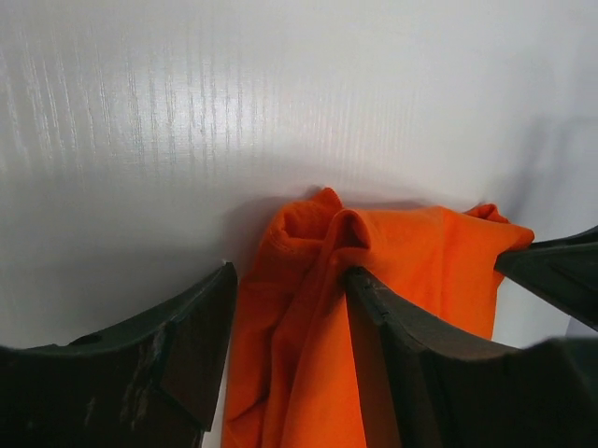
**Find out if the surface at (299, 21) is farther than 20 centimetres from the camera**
No.

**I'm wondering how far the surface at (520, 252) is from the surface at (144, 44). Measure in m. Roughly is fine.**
My estimate is 0.28 metres.

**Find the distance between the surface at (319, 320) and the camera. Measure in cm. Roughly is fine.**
The camera is 15 centimetres from the surface at (319, 320).

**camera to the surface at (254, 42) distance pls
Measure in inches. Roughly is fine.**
Maybe 5 inches.

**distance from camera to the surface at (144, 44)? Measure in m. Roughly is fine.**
0.11 metres.

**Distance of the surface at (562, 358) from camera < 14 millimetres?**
No.

